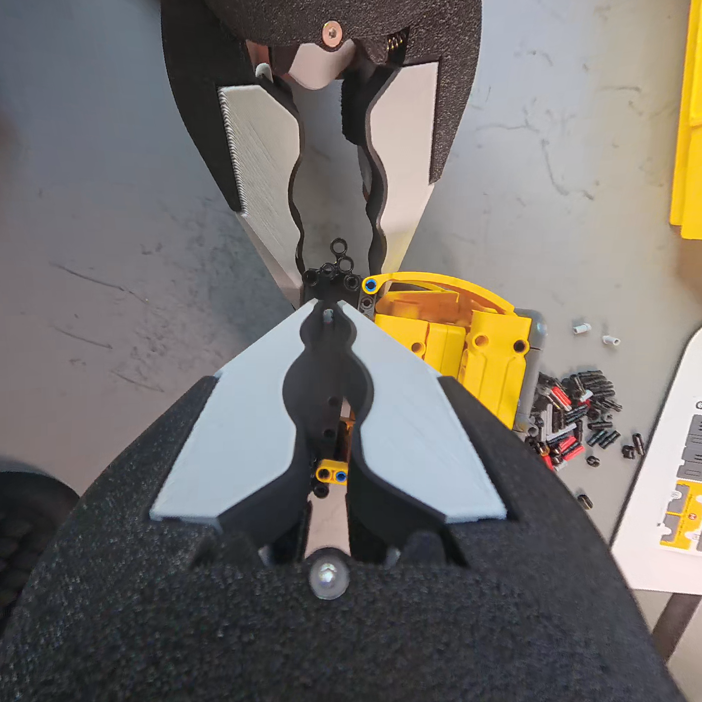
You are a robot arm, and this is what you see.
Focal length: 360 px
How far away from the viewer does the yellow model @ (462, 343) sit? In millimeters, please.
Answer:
Approx. 161 millimeters
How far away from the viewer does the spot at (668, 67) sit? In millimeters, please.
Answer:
Approx. 230 millimeters
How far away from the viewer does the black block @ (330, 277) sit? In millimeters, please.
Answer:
Approx. 157 millimeters
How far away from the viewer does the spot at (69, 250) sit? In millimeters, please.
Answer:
Approx. 202 millimeters
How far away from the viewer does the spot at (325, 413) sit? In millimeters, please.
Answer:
Approx. 167 millimeters
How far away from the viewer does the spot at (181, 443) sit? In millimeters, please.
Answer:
Approx. 75 millimeters
